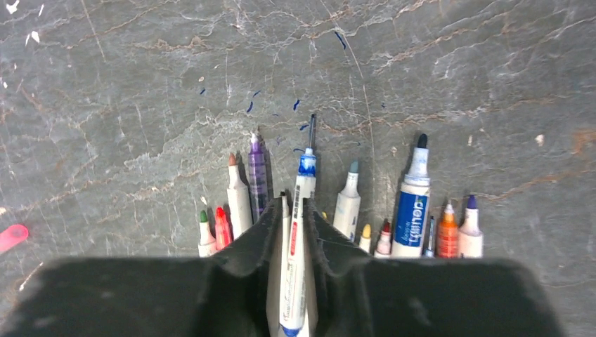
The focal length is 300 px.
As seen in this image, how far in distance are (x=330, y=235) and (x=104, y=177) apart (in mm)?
178

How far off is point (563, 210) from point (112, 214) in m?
0.269

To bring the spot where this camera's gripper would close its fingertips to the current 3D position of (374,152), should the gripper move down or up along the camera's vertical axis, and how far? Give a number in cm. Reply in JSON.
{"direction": "up", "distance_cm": 2.6}

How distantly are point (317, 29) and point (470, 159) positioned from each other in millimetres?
109

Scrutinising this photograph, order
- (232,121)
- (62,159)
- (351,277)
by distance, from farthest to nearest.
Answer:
1. (62,159)
2. (232,121)
3. (351,277)

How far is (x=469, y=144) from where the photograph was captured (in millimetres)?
161

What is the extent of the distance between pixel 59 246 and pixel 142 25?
166 mm

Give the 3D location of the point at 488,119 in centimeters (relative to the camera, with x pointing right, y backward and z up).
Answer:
(10.0, -15.8, 2.6)

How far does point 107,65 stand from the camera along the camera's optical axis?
0.637ft

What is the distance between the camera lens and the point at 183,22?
0.182 metres

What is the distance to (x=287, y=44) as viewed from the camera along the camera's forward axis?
17.2cm

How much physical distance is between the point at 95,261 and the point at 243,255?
0.046 m

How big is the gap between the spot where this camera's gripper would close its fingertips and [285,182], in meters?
0.033

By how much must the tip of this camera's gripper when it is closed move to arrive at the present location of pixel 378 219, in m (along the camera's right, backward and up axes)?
(0.049, -0.024, -0.012)

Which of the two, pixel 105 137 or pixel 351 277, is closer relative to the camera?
pixel 351 277

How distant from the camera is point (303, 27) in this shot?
0.555ft

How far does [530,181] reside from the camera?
0.515ft

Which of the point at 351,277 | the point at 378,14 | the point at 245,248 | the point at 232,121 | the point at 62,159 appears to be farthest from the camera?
the point at 62,159

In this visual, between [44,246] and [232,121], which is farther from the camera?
[44,246]

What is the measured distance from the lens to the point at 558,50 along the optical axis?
0.487 ft

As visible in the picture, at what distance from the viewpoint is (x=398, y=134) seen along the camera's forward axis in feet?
0.546

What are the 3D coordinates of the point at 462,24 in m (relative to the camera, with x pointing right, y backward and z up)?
(0.085, -0.155, 0.074)

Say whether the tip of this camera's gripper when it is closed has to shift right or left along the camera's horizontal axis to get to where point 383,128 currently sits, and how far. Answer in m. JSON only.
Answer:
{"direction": "right", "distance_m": 0.050}

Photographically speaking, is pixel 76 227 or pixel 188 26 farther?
pixel 76 227

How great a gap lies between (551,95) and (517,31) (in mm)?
36

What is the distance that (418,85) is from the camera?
16.2cm

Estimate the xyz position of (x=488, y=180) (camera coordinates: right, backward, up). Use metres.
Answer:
(0.103, -0.161, -0.006)
